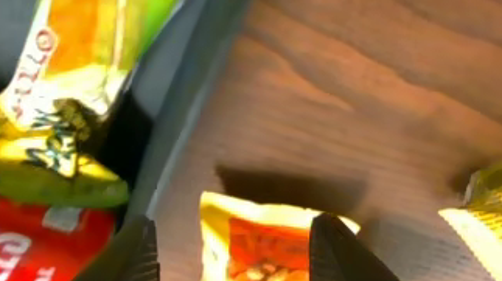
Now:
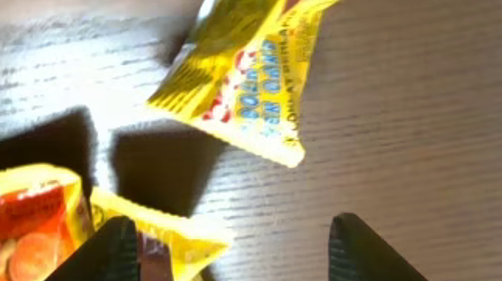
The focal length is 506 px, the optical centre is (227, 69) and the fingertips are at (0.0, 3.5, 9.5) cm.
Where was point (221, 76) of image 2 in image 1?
out of view
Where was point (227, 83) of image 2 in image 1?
out of view
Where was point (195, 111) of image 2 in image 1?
out of view
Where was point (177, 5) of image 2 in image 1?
[487, 147]
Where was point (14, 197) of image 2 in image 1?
[291, 232]
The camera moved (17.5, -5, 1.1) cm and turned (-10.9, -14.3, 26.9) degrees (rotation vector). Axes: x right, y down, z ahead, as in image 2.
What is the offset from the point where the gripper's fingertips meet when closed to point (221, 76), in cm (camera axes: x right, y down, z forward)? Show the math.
Same point in image 1: out of view, so can't triangulate
Estimated depth ≈ 14.8 cm
Right of the camera = (x - centre x) * depth / focal length = (221 - 227) * 14.8 / 506 = -0.2 cm
Down from the camera = (y - centre y) * depth / focal length = (76 - 69) * 14.8 / 506 = 0.2 cm
Offset = (right, down, depth) - fingertips = (-0.2, 0.2, 14.8) - (0.0, 3.5, 9.5) = (-0.2, -3.3, 5.3) cm
Between the fingers? no
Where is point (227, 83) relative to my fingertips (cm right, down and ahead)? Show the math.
Same point in image 1: out of view, so can't triangulate
Estimated depth ≈ 14.8 cm
Right of the camera = (x - centre x) * depth / focal length = (227 - 227) * 14.8 / 506 = 0.0 cm
Down from the camera = (y - centre y) * depth / focal length = (83 - 69) * 14.8 / 506 = 0.4 cm
Offset = (right, down, depth) - fingertips = (0.0, 0.4, 14.8) - (0.0, 3.5, 9.5) = (0.0, -3.1, 5.3) cm
Between the fingers? no
